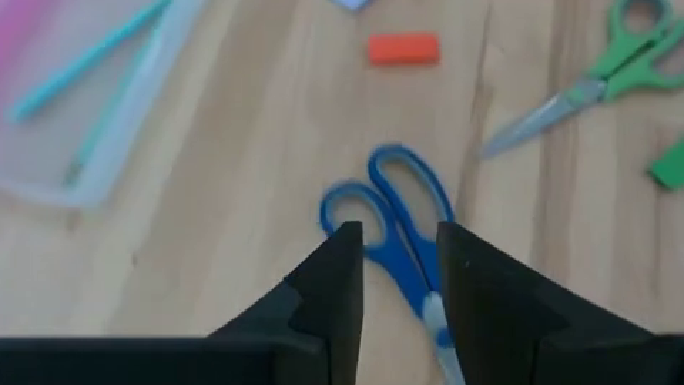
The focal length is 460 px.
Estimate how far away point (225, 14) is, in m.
0.351
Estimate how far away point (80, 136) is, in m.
0.314
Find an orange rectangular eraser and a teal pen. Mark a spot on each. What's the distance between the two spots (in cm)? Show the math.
Orange rectangular eraser: at (405, 47), depth: about 32.4 cm
Teal pen: at (63, 80), depth: about 32.5 cm
Gap across the image: about 24.4 cm
Depth gap = 32.5 - 32.4 = 0.1 cm
Distance = sqrt(gap across the image^2 + depth gap^2) = sqrt(24.4^2 + 0.1^2) = 24.4 cm
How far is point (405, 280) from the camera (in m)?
0.260
